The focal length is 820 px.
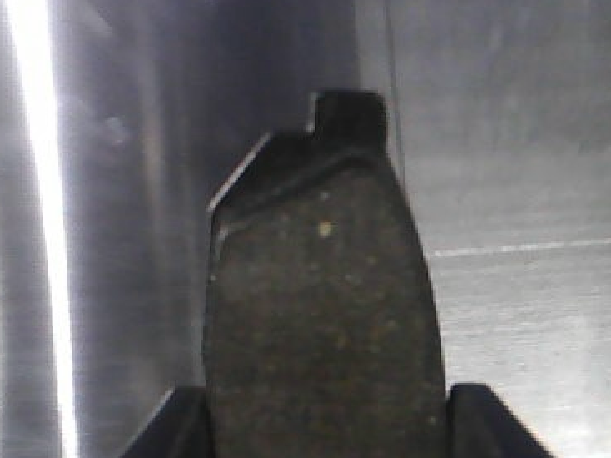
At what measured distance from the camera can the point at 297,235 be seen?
4.30 inches

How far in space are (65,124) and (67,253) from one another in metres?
0.031

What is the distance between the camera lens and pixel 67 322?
20.3 centimetres

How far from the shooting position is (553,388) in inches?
8.43

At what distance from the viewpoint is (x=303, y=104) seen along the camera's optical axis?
0.204 metres

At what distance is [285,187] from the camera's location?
10.9 centimetres

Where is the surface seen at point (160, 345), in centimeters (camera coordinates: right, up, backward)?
(-3.6, -2.9, -20.5)

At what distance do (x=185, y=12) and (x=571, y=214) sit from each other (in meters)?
0.110

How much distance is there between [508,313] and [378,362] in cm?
11.0

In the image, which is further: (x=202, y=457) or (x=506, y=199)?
(x=506, y=199)

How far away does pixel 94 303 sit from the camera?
20.3 centimetres

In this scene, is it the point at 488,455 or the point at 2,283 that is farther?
the point at 2,283

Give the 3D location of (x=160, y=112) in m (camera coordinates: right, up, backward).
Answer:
(-0.035, 0.029, -0.203)

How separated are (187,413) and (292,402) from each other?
15 millimetres

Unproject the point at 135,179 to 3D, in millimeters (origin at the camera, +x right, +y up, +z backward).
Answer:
(-42, 12, -203)

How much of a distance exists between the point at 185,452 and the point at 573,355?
0.475 feet

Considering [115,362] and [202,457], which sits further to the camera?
[115,362]

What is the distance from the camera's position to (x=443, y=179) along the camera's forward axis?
0.683ft

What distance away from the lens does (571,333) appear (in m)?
0.213

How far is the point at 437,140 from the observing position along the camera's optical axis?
0.681ft

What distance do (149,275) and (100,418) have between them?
38 millimetres
